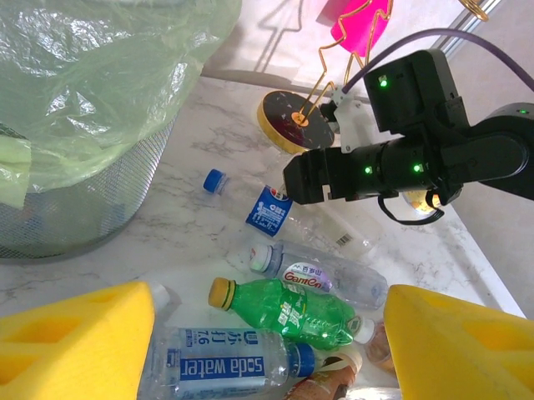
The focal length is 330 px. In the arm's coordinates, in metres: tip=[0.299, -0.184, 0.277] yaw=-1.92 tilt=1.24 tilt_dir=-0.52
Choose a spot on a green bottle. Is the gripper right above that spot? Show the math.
Green bottle: at (291, 308)
Going straight down, the gripper lands: below the image
Gap right in the image ≈ 0.122 m
Gap up in the image ≈ 0.085 m
Image right, in the arm's axes = (cos(yaw), sin(yaw)) = (cos(-1.92), sin(-1.92)) = (-0.342, -0.940)
Image up, in the arm's axes = (-sin(yaw), cos(yaw)) = (0.940, -0.342)
Move = gap right * image right + gap up * image up = 0.122 * (-0.342, -0.940) + 0.085 * (0.940, -0.342) = (0.038, -0.144) m
Target = tip + move = (0.299, -0.184) + (0.038, -0.144) = (0.337, -0.328) m
Length of the move = sqrt(0.038^2 + (-0.144)^2) = 0.149 m
Lined up (within 0.02 m)? 0.149 >= 0.02, so no
